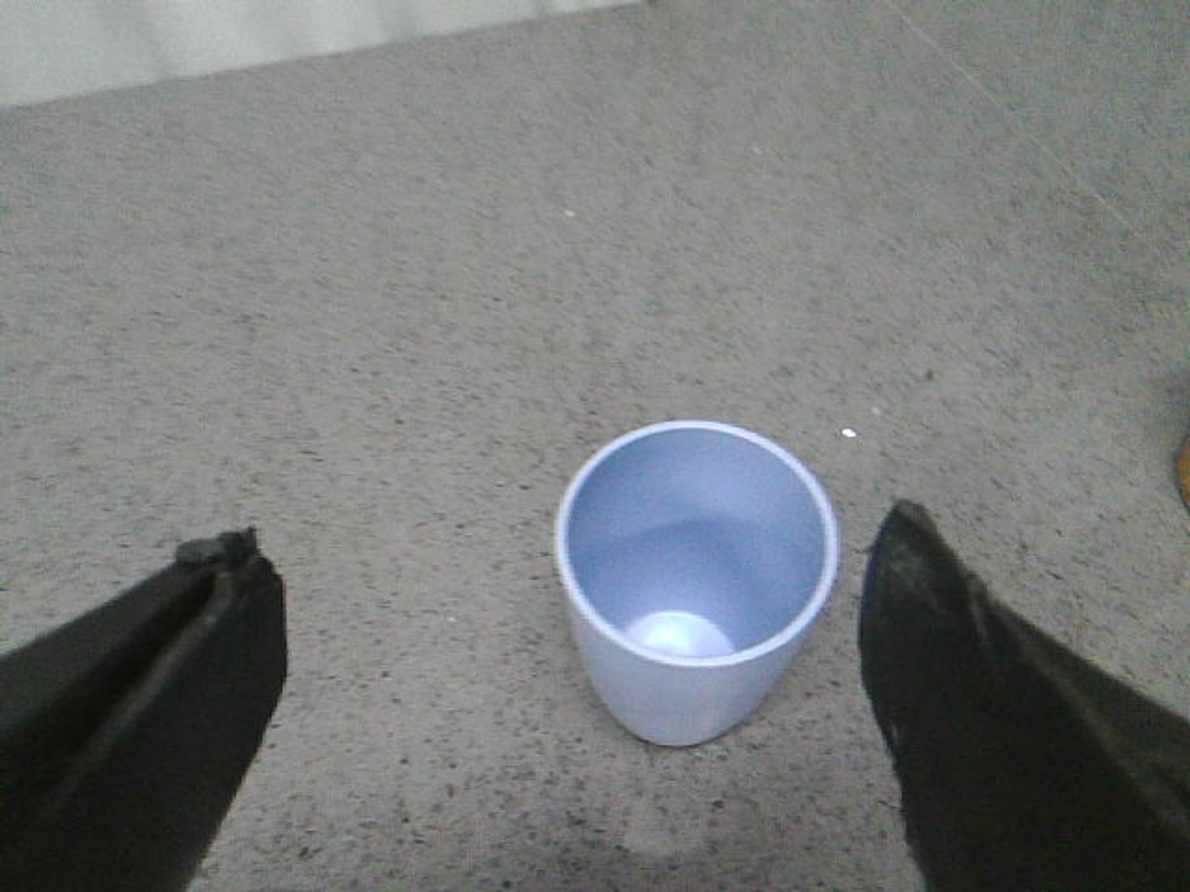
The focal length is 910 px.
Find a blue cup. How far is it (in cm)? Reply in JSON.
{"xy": [696, 534], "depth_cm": 31.7}
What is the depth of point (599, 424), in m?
0.413
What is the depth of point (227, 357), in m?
0.445
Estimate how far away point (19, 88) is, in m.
0.581
